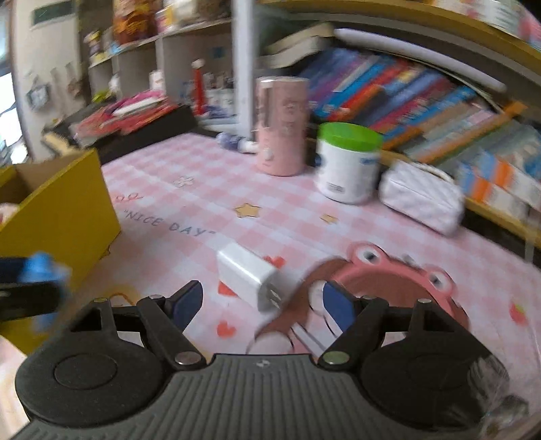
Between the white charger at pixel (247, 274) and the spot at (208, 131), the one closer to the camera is the white charger at pixel (247, 274).
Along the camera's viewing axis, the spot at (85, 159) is 22 cm out.
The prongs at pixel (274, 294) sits 22 cm from the camera.
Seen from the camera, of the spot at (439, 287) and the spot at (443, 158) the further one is the spot at (443, 158).
